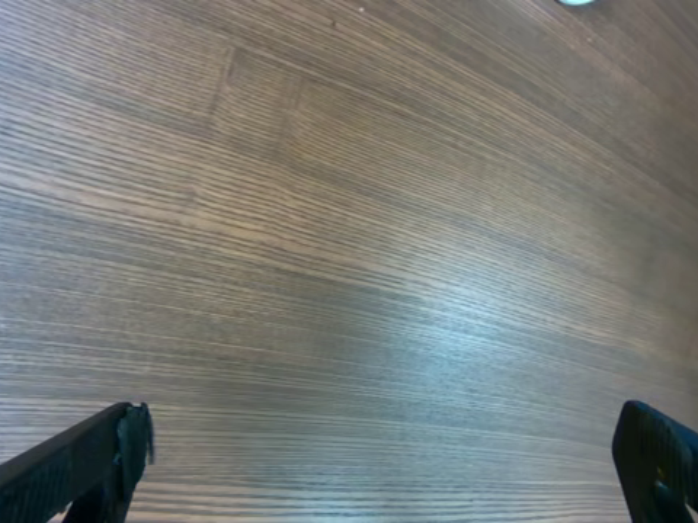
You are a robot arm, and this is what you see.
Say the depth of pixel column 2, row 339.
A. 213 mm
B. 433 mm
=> A. 213 mm
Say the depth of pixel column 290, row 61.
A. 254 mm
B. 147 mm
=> A. 254 mm
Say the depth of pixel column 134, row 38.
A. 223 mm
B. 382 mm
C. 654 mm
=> A. 223 mm
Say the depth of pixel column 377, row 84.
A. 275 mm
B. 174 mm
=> A. 275 mm
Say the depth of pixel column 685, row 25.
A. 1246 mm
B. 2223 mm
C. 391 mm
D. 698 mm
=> C. 391 mm
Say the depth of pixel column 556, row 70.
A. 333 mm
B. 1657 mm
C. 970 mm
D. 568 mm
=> A. 333 mm
